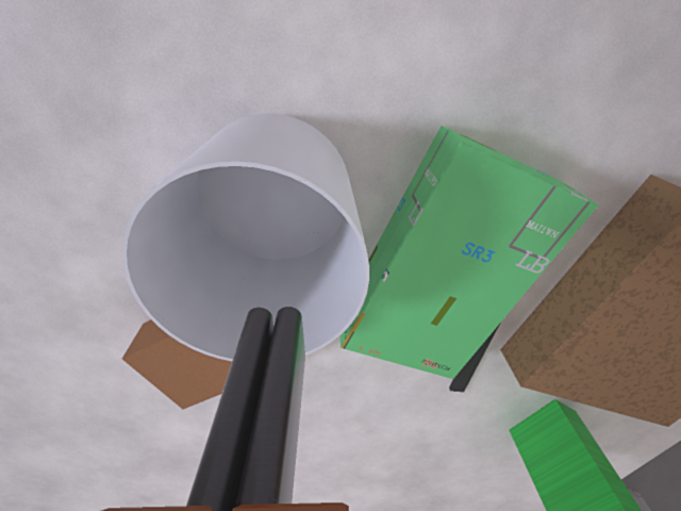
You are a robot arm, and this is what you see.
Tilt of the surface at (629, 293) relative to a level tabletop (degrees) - 0°
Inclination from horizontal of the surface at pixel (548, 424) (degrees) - 90°
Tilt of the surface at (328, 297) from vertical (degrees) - 1°
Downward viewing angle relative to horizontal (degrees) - 58°
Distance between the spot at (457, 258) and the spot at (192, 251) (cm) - 14.5 centimetres
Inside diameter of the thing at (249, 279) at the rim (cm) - 9.0 centimetres
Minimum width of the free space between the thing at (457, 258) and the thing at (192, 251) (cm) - 2.7 centimetres
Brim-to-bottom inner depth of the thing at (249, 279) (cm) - 8.3 centimetres
